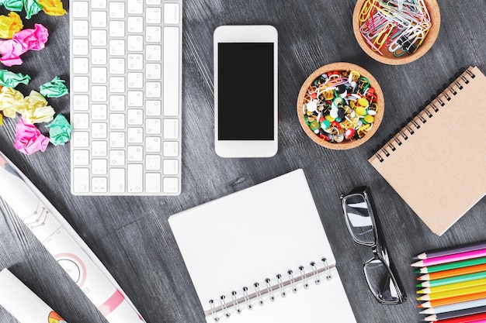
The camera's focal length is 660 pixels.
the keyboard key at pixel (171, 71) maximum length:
9.2 centimeters
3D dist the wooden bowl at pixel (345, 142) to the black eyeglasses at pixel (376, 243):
11.7 centimeters
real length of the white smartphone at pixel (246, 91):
13.6 centimeters
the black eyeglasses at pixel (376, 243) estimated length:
12.9 centimeters
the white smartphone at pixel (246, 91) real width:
6.5 centimeters
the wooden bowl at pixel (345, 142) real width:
8.8 centimeters
